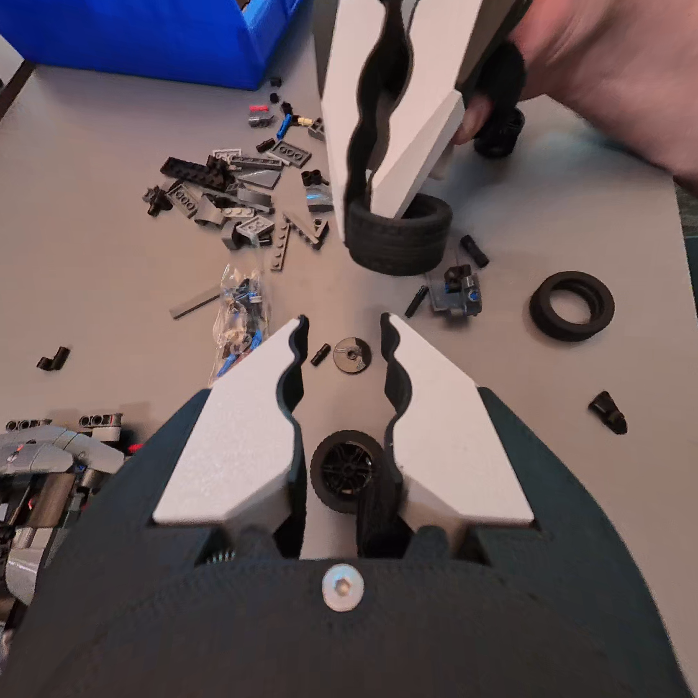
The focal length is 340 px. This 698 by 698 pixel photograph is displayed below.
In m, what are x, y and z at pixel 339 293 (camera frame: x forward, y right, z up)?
(0.234, -0.006, 0.039)

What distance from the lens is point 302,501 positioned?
7.33 inches

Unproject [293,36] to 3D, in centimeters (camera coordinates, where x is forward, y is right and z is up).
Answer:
(33.1, -5.3, 30.4)

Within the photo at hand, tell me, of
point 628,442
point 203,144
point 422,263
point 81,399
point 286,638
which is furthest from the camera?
point 203,144

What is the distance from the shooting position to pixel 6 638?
0.467ft

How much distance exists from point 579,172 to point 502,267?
0.333 ft

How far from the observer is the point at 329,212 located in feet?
0.845

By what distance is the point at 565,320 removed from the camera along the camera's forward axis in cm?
19.9

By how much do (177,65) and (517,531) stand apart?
1.378 feet

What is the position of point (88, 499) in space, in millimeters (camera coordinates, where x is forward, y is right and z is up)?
(173, -135, -78)

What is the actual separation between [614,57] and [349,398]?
0.824ft

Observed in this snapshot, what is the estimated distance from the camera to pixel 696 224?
1110 mm

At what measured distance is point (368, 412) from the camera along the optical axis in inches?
8.04

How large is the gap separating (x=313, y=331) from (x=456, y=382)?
14.2cm

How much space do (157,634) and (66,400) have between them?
0.240m

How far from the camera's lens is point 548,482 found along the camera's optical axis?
0.224 feet

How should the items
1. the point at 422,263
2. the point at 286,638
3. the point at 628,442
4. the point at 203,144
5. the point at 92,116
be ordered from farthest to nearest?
the point at 92,116 → the point at 203,144 → the point at 628,442 → the point at 422,263 → the point at 286,638

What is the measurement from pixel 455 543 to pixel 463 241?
21.0cm

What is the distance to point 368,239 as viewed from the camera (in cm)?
13.7

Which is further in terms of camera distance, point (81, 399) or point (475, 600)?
point (81, 399)

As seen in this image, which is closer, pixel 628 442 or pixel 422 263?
pixel 422 263

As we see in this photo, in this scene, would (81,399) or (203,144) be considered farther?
(203,144)

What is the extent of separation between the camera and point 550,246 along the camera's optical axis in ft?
0.761
